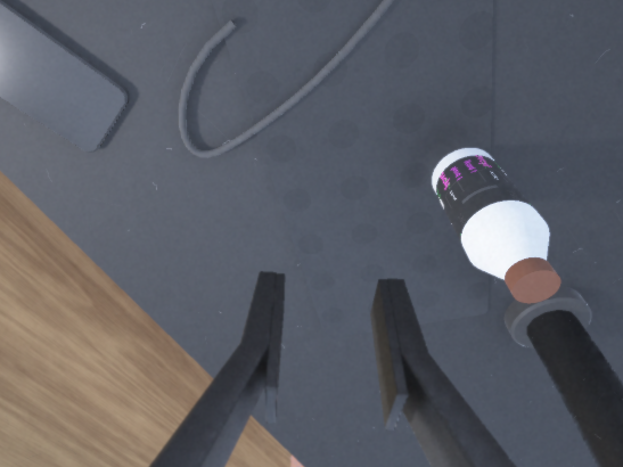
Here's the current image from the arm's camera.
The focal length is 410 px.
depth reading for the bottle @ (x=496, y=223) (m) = 0.296
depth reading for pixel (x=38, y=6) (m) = 0.299
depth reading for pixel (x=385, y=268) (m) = 0.465
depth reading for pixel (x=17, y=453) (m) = 0.489
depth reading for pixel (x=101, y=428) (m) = 0.610
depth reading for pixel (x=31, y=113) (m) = 0.341
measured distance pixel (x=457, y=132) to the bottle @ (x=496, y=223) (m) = 0.110
